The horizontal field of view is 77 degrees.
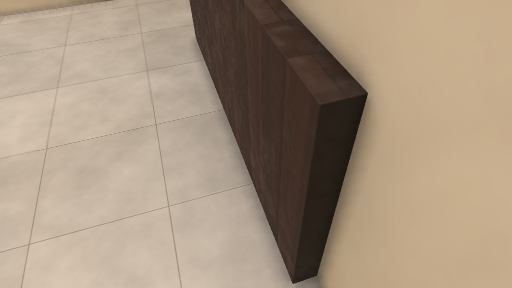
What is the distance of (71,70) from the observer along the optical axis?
1.362m

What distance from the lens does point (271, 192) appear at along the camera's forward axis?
70.9 cm

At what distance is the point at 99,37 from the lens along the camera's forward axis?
61.37 inches

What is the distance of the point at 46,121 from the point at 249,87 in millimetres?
865

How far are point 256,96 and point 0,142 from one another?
0.961 m

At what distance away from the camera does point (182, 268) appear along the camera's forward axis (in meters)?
0.759

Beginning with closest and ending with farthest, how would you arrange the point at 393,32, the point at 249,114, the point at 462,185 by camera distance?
the point at 462,185
the point at 393,32
the point at 249,114

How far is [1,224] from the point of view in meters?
0.853

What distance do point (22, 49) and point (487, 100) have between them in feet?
5.991

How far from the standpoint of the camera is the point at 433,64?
0.869 ft

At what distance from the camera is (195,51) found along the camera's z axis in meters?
1.446

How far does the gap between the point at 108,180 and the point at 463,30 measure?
0.942 metres

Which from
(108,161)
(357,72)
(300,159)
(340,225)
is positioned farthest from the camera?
(108,161)

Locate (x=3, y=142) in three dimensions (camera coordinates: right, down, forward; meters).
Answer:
(-0.838, -0.005, 1.069)

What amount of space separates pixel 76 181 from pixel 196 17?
0.764 meters

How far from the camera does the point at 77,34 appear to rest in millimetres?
1586

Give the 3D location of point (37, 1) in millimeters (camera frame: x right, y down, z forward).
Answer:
(-1191, -777, 1756)

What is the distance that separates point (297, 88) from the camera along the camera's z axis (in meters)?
0.407

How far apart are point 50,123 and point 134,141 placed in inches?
13.23

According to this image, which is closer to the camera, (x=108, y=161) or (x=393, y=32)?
(x=393, y=32)

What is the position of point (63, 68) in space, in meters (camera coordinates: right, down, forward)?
(-0.822, -0.322, 1.375)

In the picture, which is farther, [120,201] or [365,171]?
[120,201]

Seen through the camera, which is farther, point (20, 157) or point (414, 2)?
point (20, 157)
